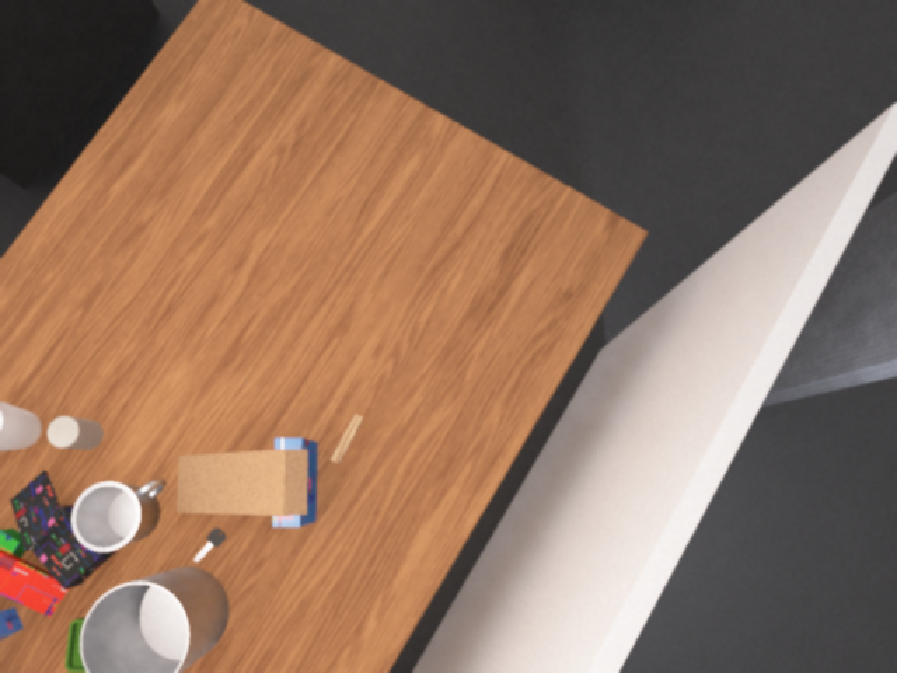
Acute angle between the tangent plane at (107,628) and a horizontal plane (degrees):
90
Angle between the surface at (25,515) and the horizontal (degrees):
32
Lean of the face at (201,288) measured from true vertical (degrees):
90
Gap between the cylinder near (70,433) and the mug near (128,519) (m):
0.066
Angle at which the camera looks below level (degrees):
79
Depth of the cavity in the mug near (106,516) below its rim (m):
0.080
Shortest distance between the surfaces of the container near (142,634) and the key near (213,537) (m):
0.008
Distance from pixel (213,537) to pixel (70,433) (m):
0.236
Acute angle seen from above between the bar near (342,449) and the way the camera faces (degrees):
27
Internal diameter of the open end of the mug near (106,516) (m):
0.078
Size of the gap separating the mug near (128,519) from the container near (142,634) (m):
0.050
